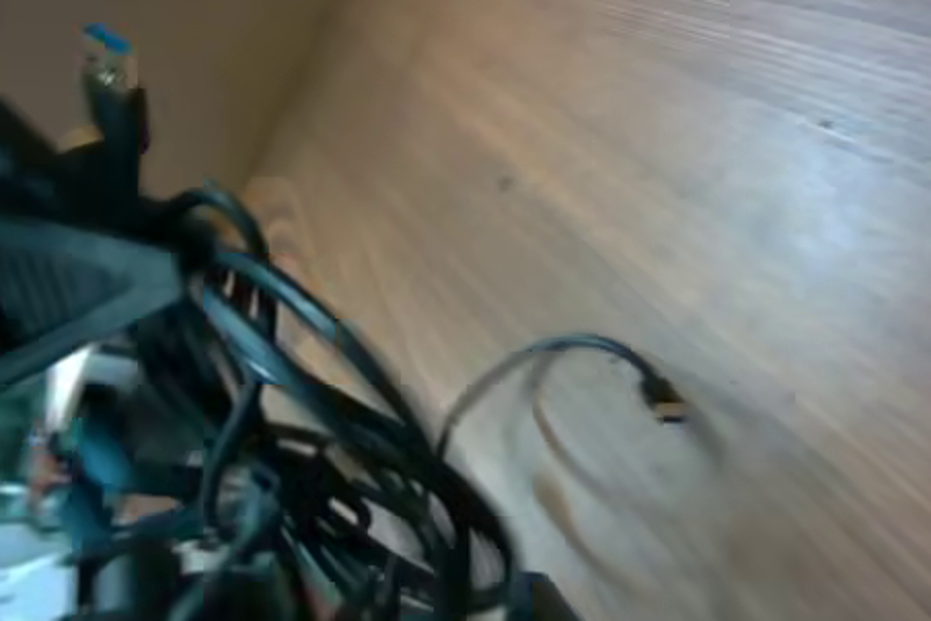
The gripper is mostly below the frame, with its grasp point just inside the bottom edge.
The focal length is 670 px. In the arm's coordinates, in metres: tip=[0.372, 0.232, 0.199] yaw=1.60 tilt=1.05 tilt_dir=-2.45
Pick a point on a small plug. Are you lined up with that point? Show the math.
Small plug: pixel (664, 402)
Going straight down, the gripper lands at: (905, 593)
Gap right in the image: about -0.087 m
Gap up in the image: about 0.086 m
Image right, in the arm's axes = (cos(yaw), sin(yaw)) = (cos(1.60), sin(1.60)) = (-0.029, 1.000)
Image up, in the arm's axes = (-sin(yaw), cos(yaw)) = (-1.000, -0.029)
Move = gap right * image right + gap up * image up = -0.087 * (-0.029, 1.000) + 0.086 * (-1.000, -0.029) = (-0.083, -0.089) m
Goal = tip + move = (0.372, 0.232) + (-0.083, -0.089) = (0.289, 0.143) m
Length of the move = sqrt((-0.083)^2 + (-0.089)^2) = 0.122 m
Lined up (within 0.02 m)? 0.122 >= 0.02, so no
